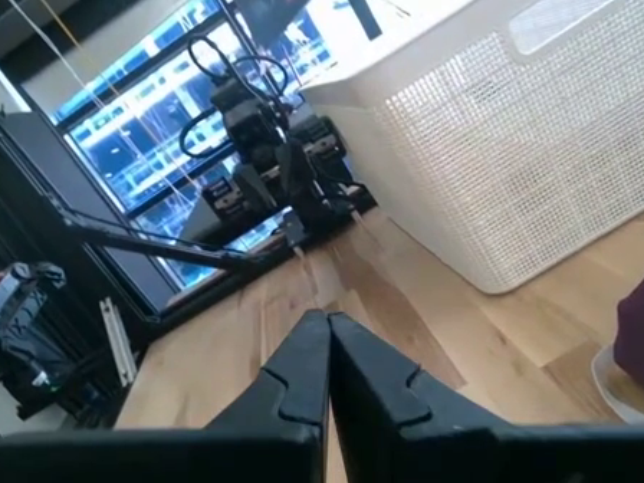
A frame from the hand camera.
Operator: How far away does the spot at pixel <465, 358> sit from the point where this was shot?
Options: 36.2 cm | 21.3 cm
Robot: 36.2 cm
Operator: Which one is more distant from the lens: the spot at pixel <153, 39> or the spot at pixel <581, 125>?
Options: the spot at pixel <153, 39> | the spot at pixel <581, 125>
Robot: the spot at pixel <153, 39>
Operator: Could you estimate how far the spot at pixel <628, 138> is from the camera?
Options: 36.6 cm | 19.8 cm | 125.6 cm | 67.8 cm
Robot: 36.6 cm
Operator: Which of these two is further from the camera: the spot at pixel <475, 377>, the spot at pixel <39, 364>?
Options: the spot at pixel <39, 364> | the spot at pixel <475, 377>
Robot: the spot at pixel <39, 364>
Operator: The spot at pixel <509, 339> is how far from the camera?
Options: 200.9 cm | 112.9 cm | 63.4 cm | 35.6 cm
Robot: 35.6 cm
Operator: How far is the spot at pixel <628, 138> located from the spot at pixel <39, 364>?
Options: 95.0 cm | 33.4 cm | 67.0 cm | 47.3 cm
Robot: 95.0 cm
